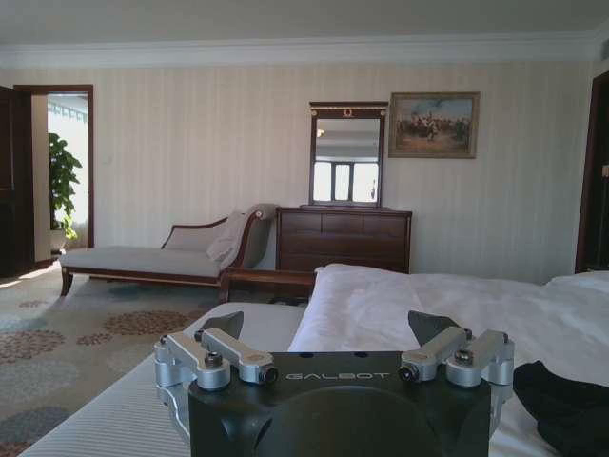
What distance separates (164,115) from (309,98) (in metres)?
1.506

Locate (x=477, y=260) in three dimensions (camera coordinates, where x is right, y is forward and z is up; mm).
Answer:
(1620, 3522, -248)

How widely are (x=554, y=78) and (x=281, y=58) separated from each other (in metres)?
2.499

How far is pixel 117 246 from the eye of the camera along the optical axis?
399.2 centimetres

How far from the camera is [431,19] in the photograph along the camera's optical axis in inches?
121.87

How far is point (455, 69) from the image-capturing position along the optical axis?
3.427m

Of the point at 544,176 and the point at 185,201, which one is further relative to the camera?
the point at 185,201

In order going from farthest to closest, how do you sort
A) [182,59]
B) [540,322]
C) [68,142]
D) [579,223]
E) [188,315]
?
[68,142] → [182,59] → [579,223] → [188,315] → [540,322]

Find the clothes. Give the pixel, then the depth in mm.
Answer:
(565, 409), 432 mm

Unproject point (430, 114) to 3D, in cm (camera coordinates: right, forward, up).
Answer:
(116.6, 347.7, 111.2)

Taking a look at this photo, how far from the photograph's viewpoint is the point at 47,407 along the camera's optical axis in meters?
1.618

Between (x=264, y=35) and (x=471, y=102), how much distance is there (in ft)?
6.624

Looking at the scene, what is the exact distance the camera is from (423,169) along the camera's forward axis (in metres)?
3.533

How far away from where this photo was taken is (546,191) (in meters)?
3.396

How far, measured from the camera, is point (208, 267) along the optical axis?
123.41 inches

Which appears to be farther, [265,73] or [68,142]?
[68,142]

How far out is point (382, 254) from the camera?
3.165 m

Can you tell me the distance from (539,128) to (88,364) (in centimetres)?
393.2
